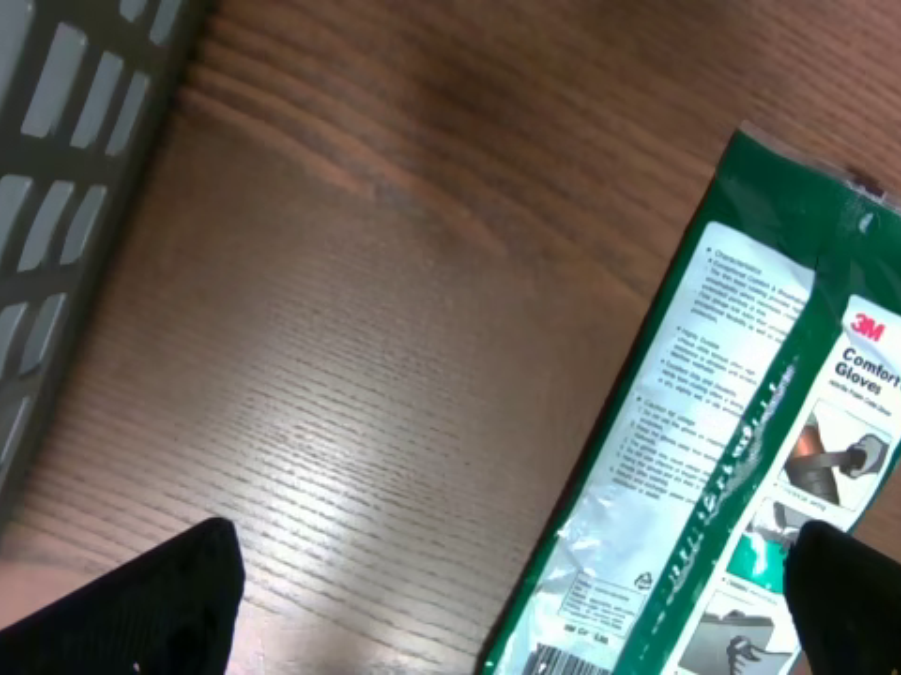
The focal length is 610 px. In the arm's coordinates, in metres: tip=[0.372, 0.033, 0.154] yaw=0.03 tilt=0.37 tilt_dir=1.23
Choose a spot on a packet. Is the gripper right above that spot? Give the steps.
Packet: pixel (819, 302)
Spot straight below the gripper: (453, 376)
Error right in the image: about 0.151 m
Error up in the image: about 0.032 m
Image right, in the arm's axes = (cos(yaw), sin(yaw)) = (cos(0.03), sin(0.03)) = (1.000, 0.030)
Image up, in the arm's axes = (-sin(yaw), cos(yaw)) = (-0.030, 1.000)
Move = error right * image right + error up * image up = 0.151 * (1.000, 0.030) + 0.032 * (-0.030, 1.000) = (0.150, 0.037) m
Goal = tip + move = (0.372, 0.033) + (0.150, 0.037) = (0.522, 0.070) m
Distance to move = sqrt(0.150^2 + 0.037^2) = 0.154 m
Lined up (within 0.02 m)? 0.154 >= 0.02, so no
